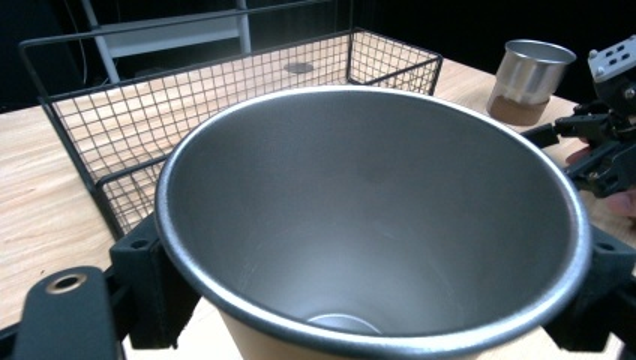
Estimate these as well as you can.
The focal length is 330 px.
Operator: depth from camera for point (384, 227)
Measure in m.
Robot: 0.12
Operator: Tell me the distance from the camera to the point at pixel (299, 68). Measure in m.
Robot: 0.53
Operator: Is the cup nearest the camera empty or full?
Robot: It looks empty.
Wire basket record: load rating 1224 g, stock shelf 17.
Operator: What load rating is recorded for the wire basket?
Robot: 1224 g
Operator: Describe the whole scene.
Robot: A gripper holds a metal cup close to the camera above a light wooden table. Behind it is a black wire basket, and another metal cup stands on the table to the right. Part of a black mechanical device is visible at the right edge, and the background is dark.
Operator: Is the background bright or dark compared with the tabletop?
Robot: The background is much darker than the well-lit tabletop.
Operator: Need depth of the cup at pixel (360, 218) from the camera. Measure in m.
Robot: 0.12
